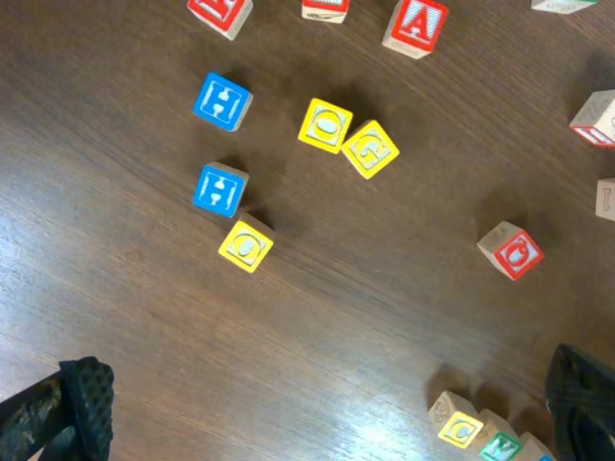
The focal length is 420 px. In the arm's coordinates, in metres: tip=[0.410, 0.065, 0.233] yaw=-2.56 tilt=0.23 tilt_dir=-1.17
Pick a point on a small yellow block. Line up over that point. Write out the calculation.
Small yellow block: pixel (326, 123)
Going straight down, the gripper lands at: (302, 205)
Gap right in the picture ≈ 0.016 m
Gap up in the picture ≈ 0.063 m
Picture right, in the arm's axes = (cos(yaw), sin(yaw)) = (cos(-2.56), sin(-2.56)) = (-0.836, -0.549)
Picture up, in the arm's axes = (-sin(yaw), cos(yaw)) = (0.549, -0.836)
Move = gap right × picture right + gap up × picture up = 0.016 × (-0.836, -0.549) + 0.063 × (0.549, -0.836) = (0.021, -0.061) m
Goal = tip + move = (0.410, 0.065) + (0.021, -0.061) = (0.431, 0.004) m
Distance to move = √(0.021² + (-0.061)²) = 0.065 m
Lined up to begin with (within 0.02 m)? 0.065 ≥ 0.02, so no
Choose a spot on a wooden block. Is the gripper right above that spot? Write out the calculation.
Wooden block: pixel (611, 117)
Going straight down, the gripper lands at: (302, 205)
Gap right in the picture ≈ 0.219 m
Gap up in the picture ≈ 0.071 m
Picture right, in the arm's axes = (cos(yaw), sin(yaw)) = (cos(-2.56), sin(-2.56)) = (-0.836, -0.549)
Picture up, in the arm's axes = (-sin(yaw), cos(yaw)) = (0.549, -0.836)
Move = gap right × picture right + gap up × picture up = 0.219 × (-0.836, -0.549) + 0.071 × (0.549, -0.836) = (-0.144, -0.180) m
Goal = tip + move = (0.410, 0.065) + (-0.144, -0.180) = (0.266, -0.115) m
Distance to move = √((-0.144)² + (-0.180)²) = 0.231 m
Lined up (within 0.02 m)? 0.231 ≥ 0.02, so no
